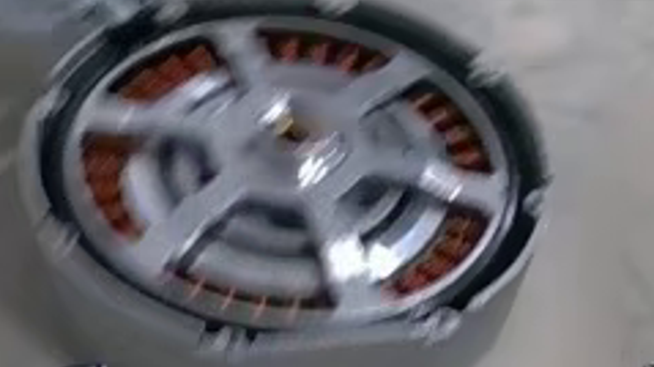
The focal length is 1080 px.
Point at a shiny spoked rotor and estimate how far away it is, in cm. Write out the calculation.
Position in the image: (285, 190)
Endpoints: (36, 210), (537, 210)
Span in pixels = 537 - 36 = 501 px
True span ≈ 8.4 cm
Distance = focal length · true span / span in pixels = 1080 · 8.4 / 501 = 18.1 cm
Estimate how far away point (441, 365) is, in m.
0.182
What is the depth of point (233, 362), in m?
0.167
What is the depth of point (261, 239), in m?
0.178
